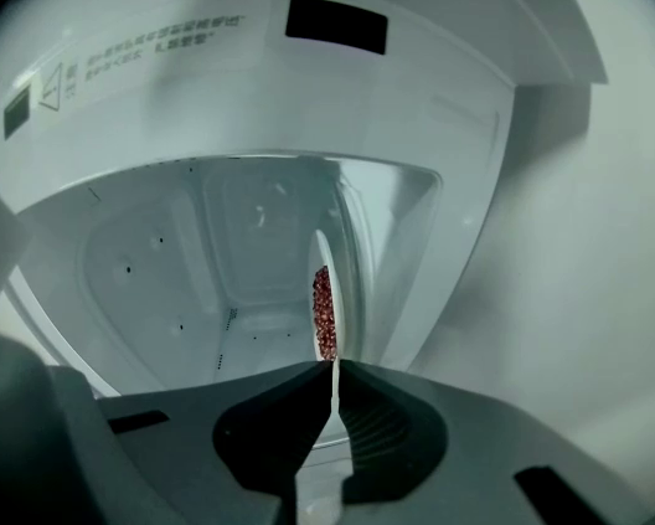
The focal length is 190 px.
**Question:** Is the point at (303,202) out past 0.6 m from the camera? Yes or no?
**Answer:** no

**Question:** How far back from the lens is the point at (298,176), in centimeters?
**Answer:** 25.8 cm

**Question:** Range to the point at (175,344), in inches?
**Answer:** 7.5 in

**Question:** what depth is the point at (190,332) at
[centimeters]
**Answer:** 23.1 cm

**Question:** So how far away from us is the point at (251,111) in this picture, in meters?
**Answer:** 0.032 m

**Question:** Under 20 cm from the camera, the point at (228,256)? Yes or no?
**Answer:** no

